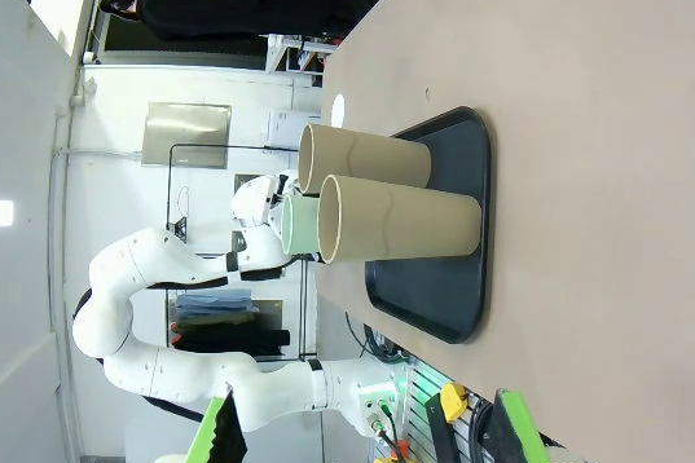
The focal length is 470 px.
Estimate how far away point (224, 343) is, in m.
4.114
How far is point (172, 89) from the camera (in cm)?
408.5
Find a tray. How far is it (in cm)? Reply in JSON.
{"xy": [435, 294], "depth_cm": 57.6}
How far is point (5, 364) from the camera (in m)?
2.650
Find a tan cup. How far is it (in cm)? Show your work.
Location: (329, 150)
Edges: (299, 159), (430, 159)
Apparent size = 430 − 299 = 131 px
Actual size ≈ 16.9 cm
Distance = focal length × actual size / apparent size = 470 × 16.9 / 131 = 60.6 cm
